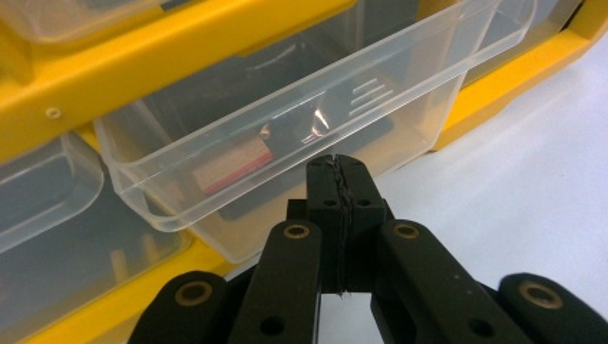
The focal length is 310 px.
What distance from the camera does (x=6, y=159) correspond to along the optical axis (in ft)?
0.21

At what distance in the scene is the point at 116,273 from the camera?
0.14 metres

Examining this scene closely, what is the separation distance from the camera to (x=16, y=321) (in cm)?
12.4

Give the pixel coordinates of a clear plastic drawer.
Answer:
(287,136)

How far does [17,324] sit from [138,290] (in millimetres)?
44

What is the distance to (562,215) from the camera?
15.5 centimetres

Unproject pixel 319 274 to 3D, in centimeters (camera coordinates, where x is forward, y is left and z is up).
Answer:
(6.1, -0.3, -2.0)

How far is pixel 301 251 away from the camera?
66 millimetres

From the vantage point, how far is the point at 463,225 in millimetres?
157

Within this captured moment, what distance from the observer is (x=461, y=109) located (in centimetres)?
16.5

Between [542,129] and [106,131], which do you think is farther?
[542,129]

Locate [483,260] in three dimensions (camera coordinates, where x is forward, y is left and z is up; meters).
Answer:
(0.148, -0.086, -0.042)

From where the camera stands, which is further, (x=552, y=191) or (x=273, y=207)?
(x=552, y=191)

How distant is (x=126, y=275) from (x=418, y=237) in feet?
0.41

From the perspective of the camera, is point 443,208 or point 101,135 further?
point 443,208

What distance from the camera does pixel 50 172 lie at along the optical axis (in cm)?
7.1

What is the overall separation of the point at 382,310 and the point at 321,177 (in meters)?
0.04

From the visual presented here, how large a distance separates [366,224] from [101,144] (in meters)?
0.07
